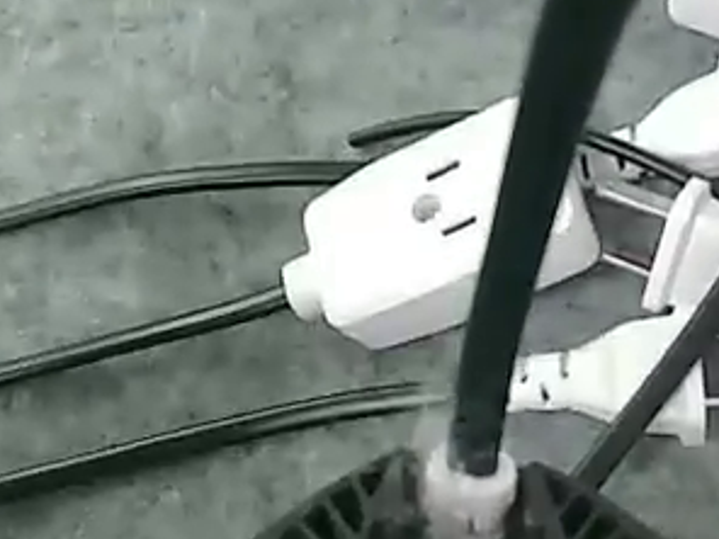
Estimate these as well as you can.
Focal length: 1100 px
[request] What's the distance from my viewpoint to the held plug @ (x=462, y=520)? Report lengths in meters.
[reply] Roughly 0.120 meters from the viewpoint.
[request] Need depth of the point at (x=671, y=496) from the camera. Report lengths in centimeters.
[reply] 18.3 centimeters, roughly.
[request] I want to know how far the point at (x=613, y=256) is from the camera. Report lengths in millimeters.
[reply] It's about 196 millimeters away.
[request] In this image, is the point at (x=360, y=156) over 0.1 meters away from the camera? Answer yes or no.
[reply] Yes.
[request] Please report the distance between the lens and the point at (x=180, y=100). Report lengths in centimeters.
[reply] I'd say 24.8 centimeters.
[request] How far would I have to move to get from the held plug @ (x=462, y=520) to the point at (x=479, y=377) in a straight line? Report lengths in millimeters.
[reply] About 19 millimeters, straight-line.
